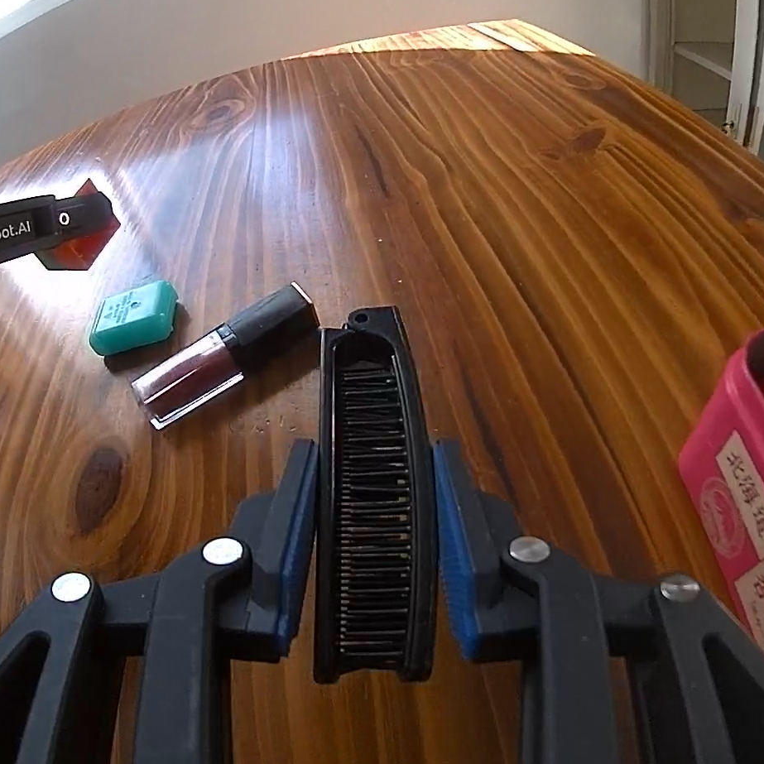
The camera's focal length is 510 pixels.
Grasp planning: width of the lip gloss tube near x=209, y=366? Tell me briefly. Around 2.6 centimeters, I'd say.
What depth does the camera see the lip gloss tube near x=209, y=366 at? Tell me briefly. About 21.7 centimeters.
